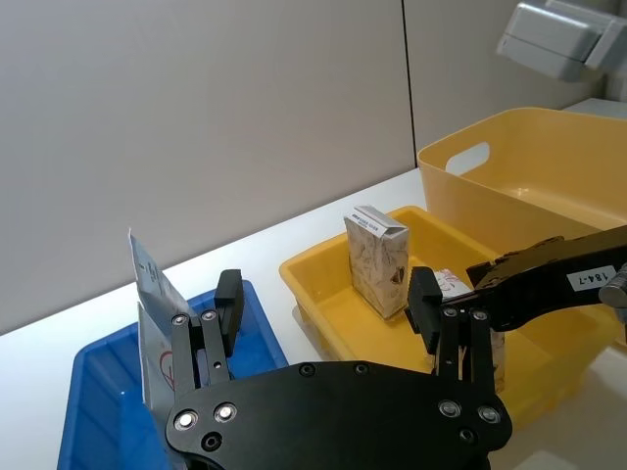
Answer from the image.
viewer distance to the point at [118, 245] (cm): 54.7
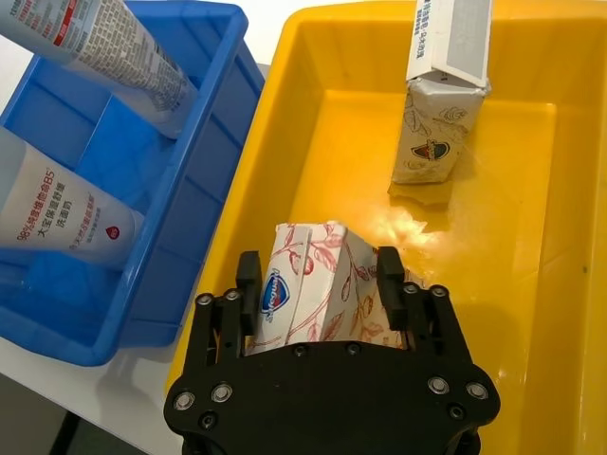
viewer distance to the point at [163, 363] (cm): 26.8
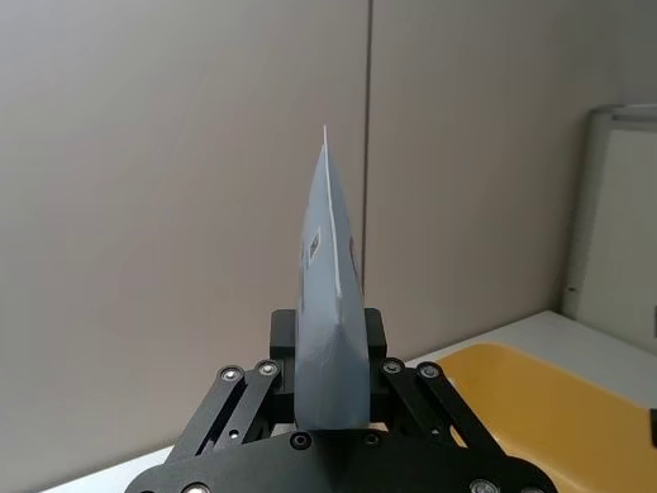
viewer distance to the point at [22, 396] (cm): 46.5
